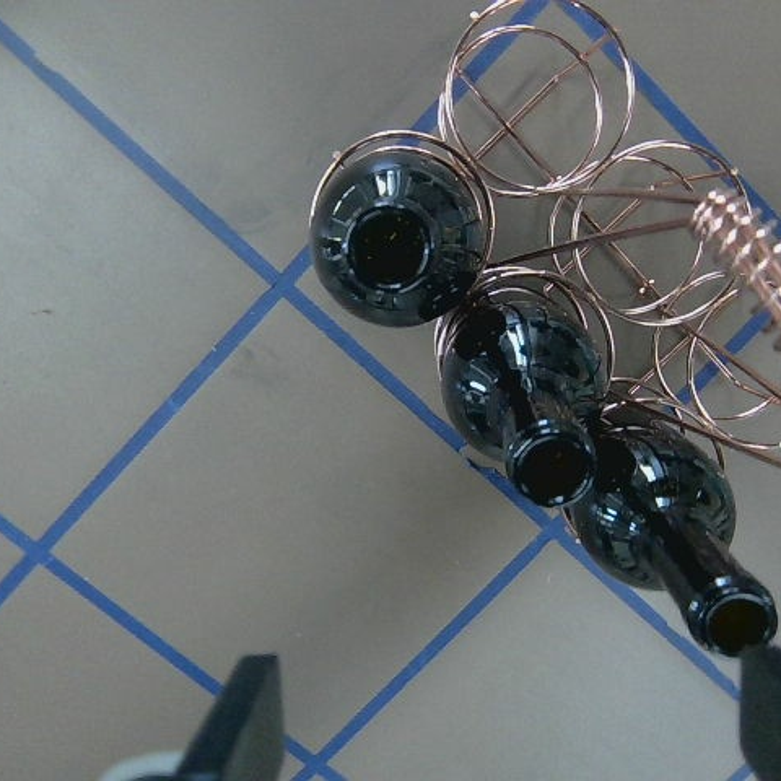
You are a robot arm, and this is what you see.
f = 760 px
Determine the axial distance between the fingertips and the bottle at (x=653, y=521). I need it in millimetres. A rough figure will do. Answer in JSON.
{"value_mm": 149}
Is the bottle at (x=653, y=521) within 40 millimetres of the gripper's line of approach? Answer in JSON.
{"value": false}
